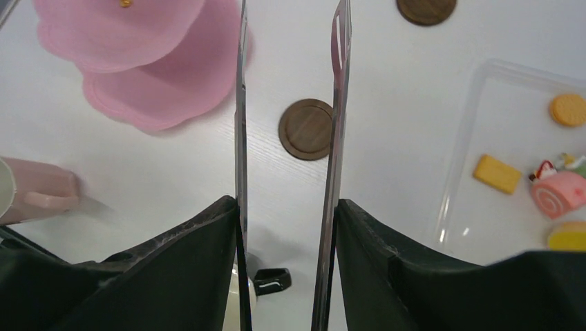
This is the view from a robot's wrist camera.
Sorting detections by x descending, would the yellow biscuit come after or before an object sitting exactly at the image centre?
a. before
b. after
a
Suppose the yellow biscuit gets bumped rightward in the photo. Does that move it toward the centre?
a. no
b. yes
a
